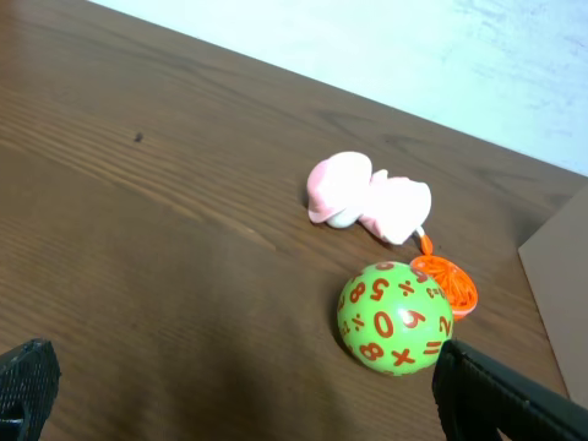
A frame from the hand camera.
Under the rule 'ignore the green ball unless it is the farther of it and the pale pink toy at pixel 381,201 from the lens', is the green ball ignored?
Yes
In an upside-down mirrored copy of this picture, flipped only top to bottom, which half holds the green ball: left or right?
Right
If the true camera distance of the pale pink toy at pixel 381,201 were mistakenly recorded as the distance of the green ball, would the recorded value for the green ball be too low or too high?
Too high
If the picture were mirrored top-to-bottom, would the green ball then sit nearer the bottom edge than the pale pink toy at pixel 381,201?
No
Which way should I slide the crop box to centre the green ball, left or right?
Right
